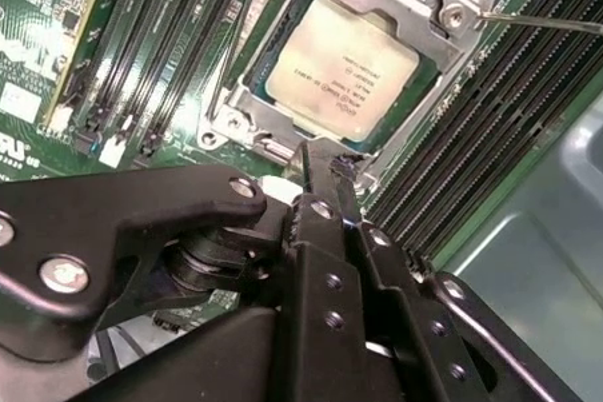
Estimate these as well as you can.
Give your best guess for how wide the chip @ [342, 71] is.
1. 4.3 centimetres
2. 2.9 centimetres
1.
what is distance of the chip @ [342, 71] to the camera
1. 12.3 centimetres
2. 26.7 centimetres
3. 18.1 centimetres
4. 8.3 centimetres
3.
